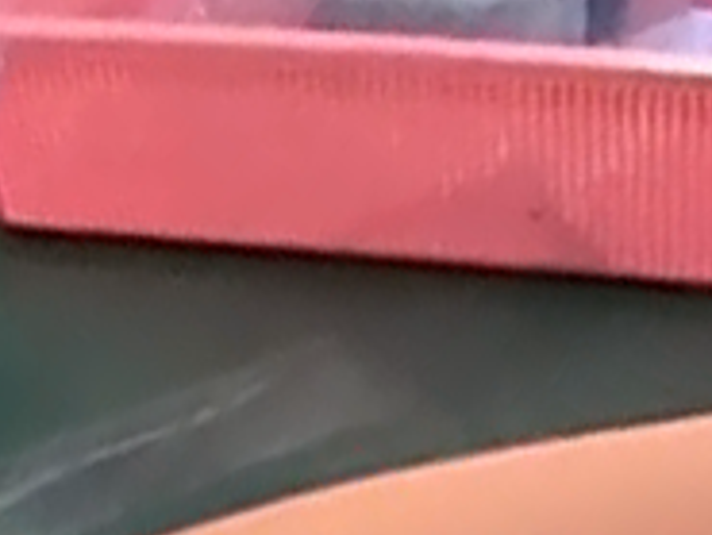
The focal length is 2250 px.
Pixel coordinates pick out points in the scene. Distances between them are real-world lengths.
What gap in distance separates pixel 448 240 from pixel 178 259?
0.09 meters

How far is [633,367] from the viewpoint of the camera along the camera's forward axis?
637 millimetres

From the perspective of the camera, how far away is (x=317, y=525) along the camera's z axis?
30.6 cm

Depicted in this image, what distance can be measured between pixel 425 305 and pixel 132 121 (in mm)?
99

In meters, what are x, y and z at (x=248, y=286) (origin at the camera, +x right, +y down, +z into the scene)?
(-0.032, 0.006, 0.666)

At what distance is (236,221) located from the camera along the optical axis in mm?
658

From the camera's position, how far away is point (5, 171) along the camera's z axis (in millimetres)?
660

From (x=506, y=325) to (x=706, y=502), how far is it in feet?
1.14

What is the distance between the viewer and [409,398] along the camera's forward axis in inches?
24.13

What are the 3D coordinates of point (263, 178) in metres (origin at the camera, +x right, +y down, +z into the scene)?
(-0.026, -0.025, 0.642)

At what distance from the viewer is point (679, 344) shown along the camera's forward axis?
2.112ft

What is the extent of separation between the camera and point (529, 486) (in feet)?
0.99

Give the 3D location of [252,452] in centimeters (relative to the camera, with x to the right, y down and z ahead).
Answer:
(-2.7, 4.9, 59.1)

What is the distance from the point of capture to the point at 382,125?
614 mm

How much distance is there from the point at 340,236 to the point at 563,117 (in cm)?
8.9

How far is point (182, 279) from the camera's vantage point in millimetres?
669

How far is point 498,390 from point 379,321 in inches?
1.80

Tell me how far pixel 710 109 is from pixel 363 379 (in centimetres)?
12.0
